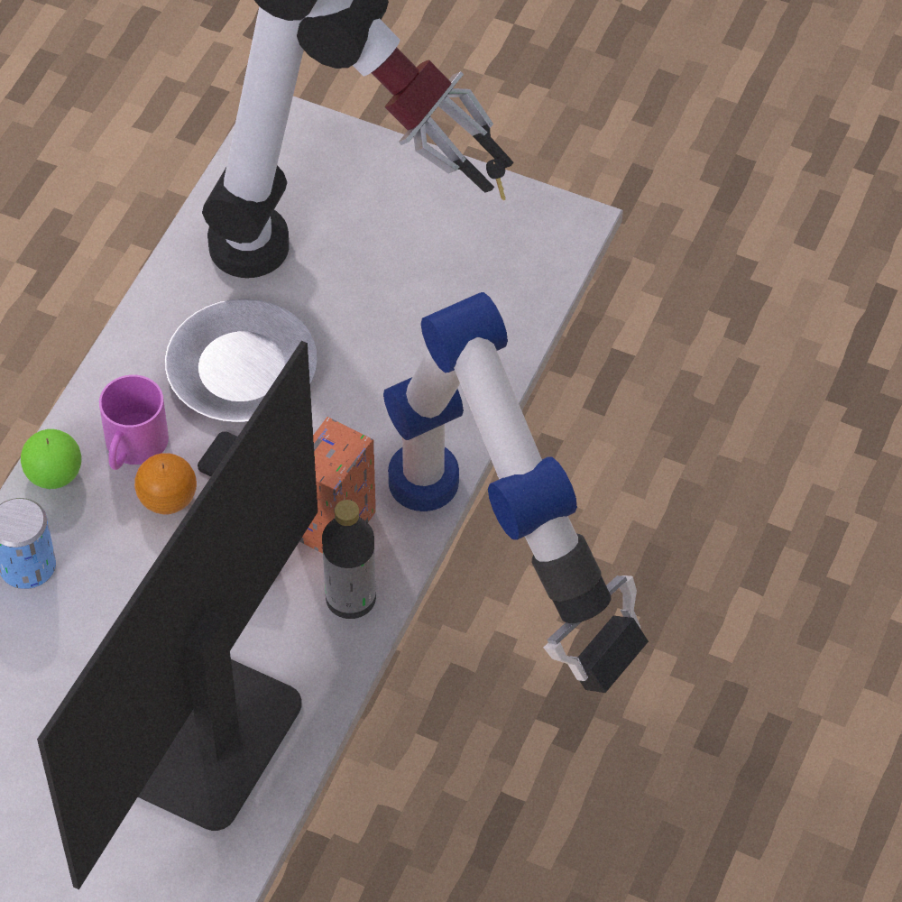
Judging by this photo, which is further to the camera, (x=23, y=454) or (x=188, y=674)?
(x=23, y=454)

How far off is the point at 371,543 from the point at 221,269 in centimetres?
59.9

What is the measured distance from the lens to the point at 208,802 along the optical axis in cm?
345.6

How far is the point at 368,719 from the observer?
14.841 ft

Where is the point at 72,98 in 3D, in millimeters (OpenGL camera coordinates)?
(-706, 658, -5257)

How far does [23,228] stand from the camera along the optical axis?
508.3cm

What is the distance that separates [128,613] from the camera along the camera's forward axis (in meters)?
3.058

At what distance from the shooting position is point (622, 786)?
14.628ft

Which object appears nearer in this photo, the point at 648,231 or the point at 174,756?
the point at 174,756

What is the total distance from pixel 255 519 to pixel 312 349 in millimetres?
540

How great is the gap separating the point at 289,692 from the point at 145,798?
0.745 ft

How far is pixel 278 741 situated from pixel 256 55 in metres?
0.864

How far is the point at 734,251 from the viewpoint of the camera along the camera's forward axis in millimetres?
5063

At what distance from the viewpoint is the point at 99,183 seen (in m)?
5.143

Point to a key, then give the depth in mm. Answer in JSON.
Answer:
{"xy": [497, 173], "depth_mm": 3603}

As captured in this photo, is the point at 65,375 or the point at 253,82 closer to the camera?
the point at 253,82

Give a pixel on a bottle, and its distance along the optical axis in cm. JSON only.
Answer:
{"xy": [349, 563], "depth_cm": 350.3}

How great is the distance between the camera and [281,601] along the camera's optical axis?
3.629 m

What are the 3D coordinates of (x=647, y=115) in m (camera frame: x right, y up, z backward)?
(0.365, 0.624, -5.241)
